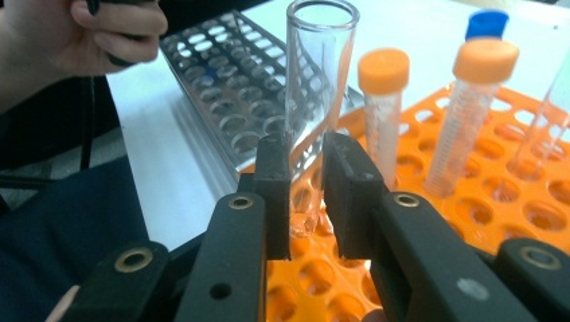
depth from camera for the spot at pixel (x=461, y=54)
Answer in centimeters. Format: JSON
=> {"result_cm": 11.6}
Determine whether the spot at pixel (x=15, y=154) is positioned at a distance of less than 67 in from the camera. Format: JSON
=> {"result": true}
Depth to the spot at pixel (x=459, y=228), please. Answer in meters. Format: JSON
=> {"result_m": 0.153}
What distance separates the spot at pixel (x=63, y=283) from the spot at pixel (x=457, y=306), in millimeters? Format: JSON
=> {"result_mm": 351}
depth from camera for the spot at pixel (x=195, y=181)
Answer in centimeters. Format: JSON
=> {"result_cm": 27.1}
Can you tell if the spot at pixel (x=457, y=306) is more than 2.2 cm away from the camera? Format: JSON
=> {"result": true}
